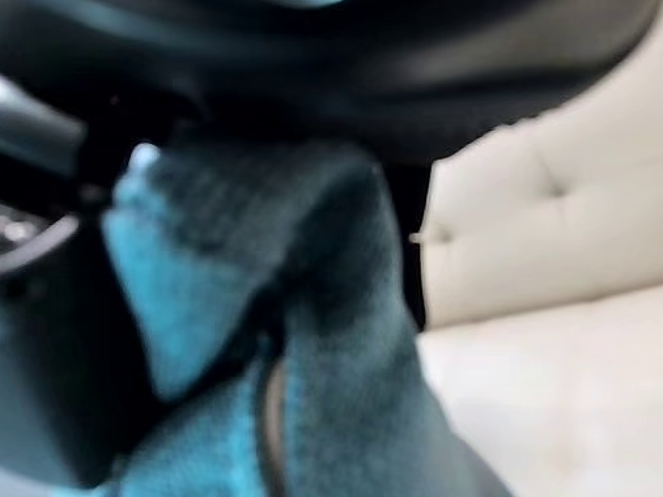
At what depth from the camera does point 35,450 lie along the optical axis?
71 millimetres

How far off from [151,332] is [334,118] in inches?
1.83

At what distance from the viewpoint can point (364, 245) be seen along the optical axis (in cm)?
7.1

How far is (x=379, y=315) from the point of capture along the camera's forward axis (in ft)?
0.235

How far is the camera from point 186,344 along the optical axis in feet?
0.214

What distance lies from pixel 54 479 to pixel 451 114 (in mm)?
97

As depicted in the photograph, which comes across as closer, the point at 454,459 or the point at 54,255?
the point at 54,255

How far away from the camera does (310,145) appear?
0.067m

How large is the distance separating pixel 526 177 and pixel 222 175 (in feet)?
2.218

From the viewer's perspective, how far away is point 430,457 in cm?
7.9

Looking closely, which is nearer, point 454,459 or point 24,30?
point 24,30

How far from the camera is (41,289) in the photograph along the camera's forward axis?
5.8 centimetres

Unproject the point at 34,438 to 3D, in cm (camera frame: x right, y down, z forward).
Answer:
(-5.1, 3.3, 6.9)

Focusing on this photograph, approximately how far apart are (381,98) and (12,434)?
0.279 feet

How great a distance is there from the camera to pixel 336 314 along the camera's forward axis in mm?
69

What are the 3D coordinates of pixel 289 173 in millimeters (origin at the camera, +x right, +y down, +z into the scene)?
(-7, -12, 64)

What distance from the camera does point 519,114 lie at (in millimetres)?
69

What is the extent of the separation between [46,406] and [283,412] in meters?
0.039

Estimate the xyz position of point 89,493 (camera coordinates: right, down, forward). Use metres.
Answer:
(-0.046, 0.047, 0.077)

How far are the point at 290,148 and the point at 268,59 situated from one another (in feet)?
0.050

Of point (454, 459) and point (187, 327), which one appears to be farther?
point (454, 459)
